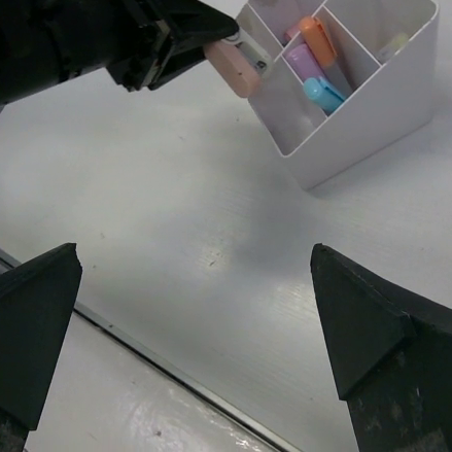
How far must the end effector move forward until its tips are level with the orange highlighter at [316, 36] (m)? roughly 0.254 metres
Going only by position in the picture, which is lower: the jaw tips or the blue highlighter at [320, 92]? the jaw tips
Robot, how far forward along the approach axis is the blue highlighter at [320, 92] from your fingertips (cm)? roughly 19.0 centimetres
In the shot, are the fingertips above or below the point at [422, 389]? above
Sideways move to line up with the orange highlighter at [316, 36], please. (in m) right 0.096 metres
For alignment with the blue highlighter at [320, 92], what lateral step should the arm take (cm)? right 9.2 centimetres
